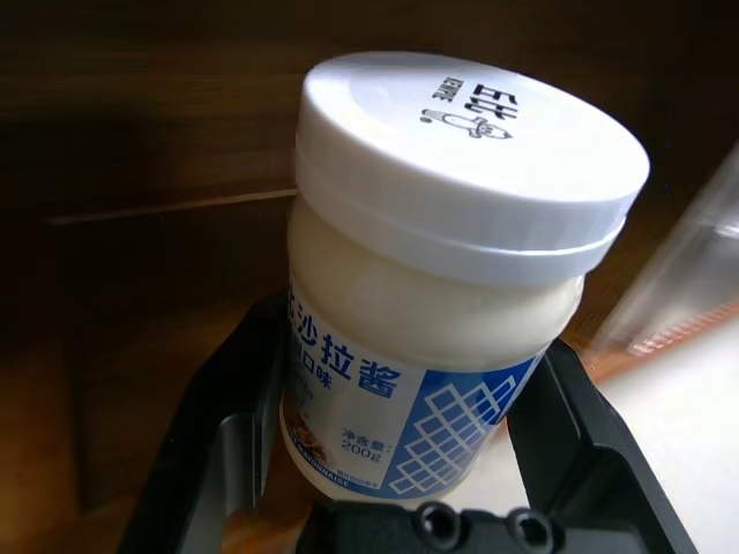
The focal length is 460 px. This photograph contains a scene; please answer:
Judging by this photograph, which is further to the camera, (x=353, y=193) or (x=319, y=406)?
(x=319, y=406)

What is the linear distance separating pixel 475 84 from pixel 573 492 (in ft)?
0.224

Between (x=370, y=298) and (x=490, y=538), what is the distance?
36mm

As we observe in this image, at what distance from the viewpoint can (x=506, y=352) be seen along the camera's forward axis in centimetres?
6.4

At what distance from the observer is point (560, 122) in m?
0.069

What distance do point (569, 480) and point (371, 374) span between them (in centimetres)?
3.7

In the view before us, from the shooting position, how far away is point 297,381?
81mm

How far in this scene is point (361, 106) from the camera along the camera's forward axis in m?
0.061

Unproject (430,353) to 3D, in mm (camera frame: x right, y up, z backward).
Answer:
(8, -10, -62)

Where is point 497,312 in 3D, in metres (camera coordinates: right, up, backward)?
(0.017, -0.004, -0.060)

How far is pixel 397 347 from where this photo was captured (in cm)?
6.3

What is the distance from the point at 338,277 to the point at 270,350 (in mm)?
22

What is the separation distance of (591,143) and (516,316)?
2.8 centimetres

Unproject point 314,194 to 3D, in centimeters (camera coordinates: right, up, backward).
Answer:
(-0.7, 1.1, -6.0)

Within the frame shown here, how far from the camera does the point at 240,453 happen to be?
7.0cm

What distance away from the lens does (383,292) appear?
0.060 m

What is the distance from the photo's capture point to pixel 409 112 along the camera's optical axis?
6.2cm

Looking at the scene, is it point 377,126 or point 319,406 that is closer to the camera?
point 377,126

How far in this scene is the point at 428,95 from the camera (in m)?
0.068
